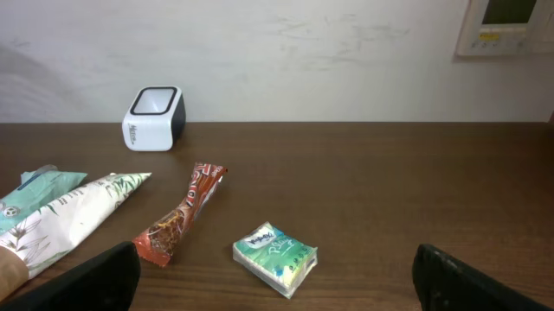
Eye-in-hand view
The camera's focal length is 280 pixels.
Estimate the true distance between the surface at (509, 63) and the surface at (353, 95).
0.313 metres.
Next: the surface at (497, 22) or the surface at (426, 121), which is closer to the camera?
The surface at (497, 22).
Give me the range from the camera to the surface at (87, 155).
0.517 metres.
